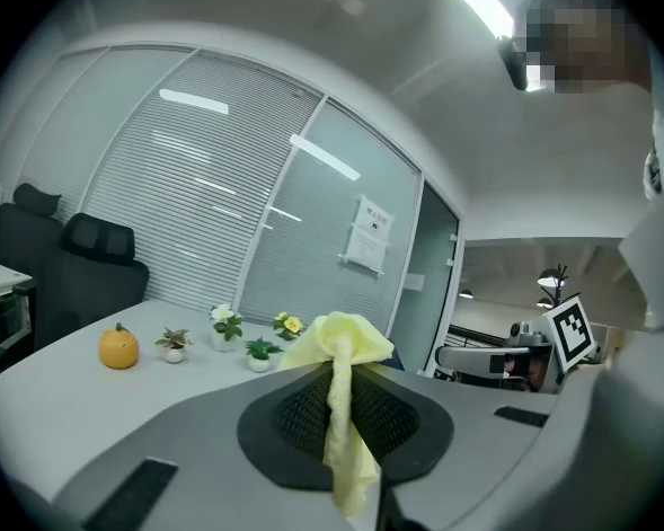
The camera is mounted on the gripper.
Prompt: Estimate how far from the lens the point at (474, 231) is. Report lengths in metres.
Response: ~1.896 metres

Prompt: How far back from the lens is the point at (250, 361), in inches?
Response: ~16.5 inches

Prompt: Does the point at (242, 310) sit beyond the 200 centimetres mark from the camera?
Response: no

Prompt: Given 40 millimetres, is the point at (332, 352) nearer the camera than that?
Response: no

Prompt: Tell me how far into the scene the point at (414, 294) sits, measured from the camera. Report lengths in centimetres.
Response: ~208.6 centimetres

